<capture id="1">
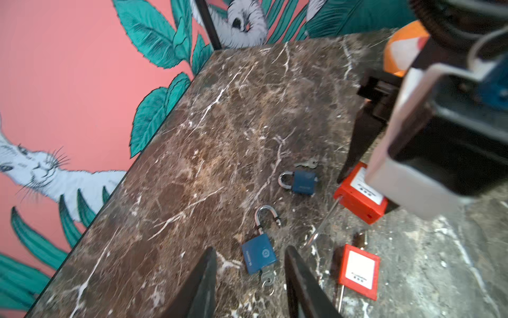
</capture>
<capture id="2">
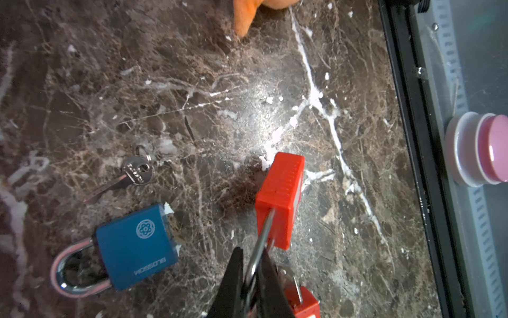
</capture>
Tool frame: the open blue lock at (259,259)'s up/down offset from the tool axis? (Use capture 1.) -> Down by 15.6 centimeters
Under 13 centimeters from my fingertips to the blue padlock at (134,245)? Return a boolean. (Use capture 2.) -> True
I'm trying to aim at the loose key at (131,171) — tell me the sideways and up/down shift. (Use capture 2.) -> Left by 7.5 centimeters; up by 2.5 centimeters
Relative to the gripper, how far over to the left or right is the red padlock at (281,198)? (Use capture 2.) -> Right by 1.9 centimeters
